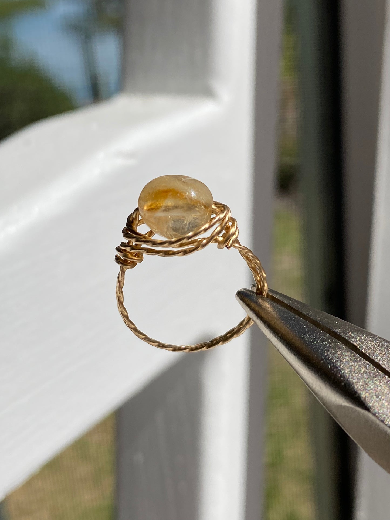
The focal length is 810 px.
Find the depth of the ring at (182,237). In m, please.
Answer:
Roughly 0.105 m.
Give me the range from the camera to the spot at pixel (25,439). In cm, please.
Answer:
12.1 cm from the camera.
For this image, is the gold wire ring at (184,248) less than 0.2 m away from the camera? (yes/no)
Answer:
Yes.
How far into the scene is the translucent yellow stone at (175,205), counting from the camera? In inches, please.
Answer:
Somewhere near 4.2 in.
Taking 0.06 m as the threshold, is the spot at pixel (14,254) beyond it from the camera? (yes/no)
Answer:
Yes.
